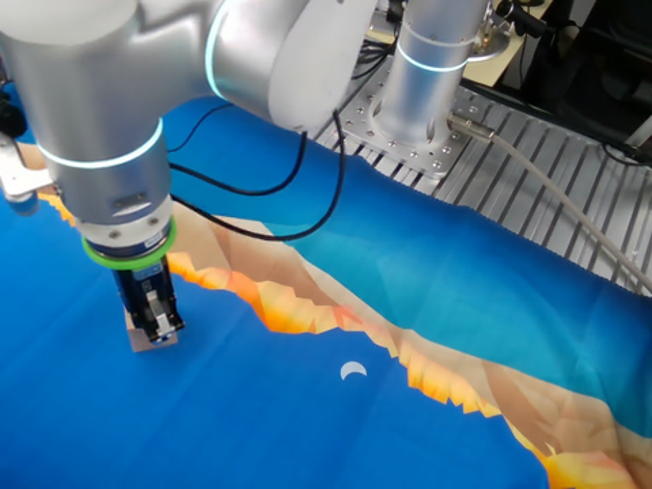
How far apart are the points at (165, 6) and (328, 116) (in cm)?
14.9
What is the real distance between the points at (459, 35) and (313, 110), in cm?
58.8
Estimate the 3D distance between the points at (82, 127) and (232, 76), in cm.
11.7
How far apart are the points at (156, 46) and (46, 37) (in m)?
0.08
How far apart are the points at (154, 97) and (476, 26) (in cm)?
65.6
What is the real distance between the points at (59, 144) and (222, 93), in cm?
13.0
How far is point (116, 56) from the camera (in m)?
0.42
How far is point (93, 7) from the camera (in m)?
0.39
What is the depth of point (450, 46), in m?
0.98
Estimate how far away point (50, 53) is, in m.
0.40
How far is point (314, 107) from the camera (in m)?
0.47
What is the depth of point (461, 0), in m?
0.92
